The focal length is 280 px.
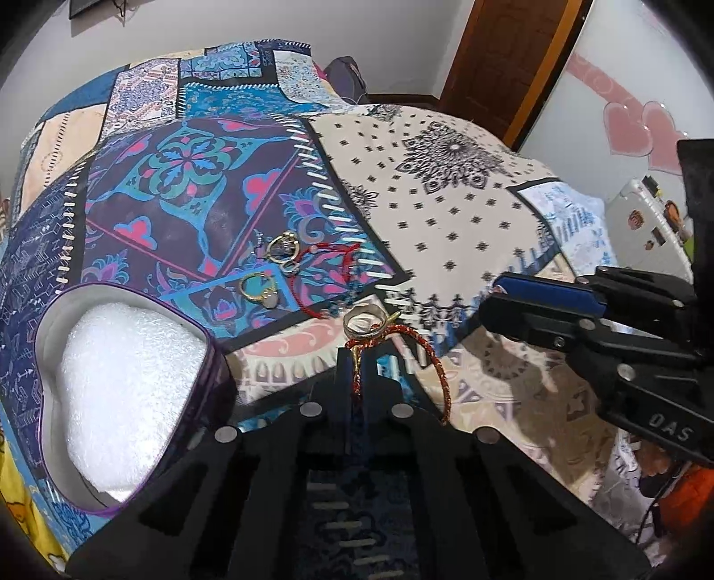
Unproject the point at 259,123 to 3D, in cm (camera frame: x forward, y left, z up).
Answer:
(19.9, 8.7, 14.4)

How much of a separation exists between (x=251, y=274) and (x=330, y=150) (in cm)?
12.6

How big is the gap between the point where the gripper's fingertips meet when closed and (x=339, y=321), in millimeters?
21

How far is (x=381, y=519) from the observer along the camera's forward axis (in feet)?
0.267

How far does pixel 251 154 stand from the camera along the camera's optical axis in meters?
0.172

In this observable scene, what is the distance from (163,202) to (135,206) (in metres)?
0.024

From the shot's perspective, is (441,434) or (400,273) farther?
(400,273)

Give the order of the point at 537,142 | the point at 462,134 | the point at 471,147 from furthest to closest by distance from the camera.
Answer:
the point at 537,142, the point at 462,134, the point at 471,147

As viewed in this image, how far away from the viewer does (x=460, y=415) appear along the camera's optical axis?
0.119 metres

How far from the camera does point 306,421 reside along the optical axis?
74 millimetres

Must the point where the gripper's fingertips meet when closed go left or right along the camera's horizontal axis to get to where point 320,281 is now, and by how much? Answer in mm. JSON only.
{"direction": "left", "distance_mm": 21}

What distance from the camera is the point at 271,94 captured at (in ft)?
1.460

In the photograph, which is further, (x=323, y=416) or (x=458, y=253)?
(x=458, y=253)

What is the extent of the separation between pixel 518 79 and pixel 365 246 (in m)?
1.804

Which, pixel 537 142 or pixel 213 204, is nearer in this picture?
pixel 213 204

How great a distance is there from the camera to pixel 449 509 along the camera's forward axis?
0.042 metres

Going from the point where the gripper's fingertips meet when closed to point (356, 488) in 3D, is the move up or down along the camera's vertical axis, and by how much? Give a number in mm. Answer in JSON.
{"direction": "down", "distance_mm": 47}

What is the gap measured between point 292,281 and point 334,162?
11.0cm

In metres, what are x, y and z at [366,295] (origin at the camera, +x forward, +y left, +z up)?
(0.152, -0.004, -0.004)

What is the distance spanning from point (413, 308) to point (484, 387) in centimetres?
6.1

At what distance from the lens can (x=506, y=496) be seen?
43 millimetres

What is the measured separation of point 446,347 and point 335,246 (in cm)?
8.9

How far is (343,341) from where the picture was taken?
0.131 meters

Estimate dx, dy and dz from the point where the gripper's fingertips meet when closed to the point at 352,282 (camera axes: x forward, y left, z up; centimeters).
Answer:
(2.4, 0.3, 3.8)

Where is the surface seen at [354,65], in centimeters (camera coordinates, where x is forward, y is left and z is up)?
(112.8, 2.3, 120.1)

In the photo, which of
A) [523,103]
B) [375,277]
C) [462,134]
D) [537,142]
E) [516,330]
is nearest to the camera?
[516,330]

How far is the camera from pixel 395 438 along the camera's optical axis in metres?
0.070
